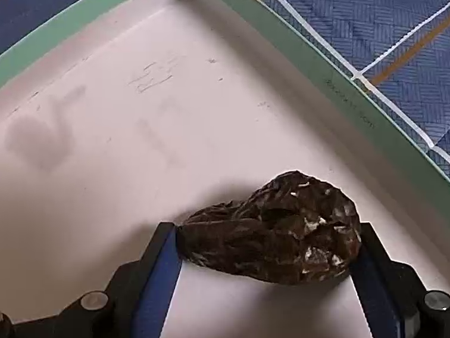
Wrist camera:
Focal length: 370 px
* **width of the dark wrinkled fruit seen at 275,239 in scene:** 2.8 centimetres
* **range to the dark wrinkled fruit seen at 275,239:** 9.4 centimetres
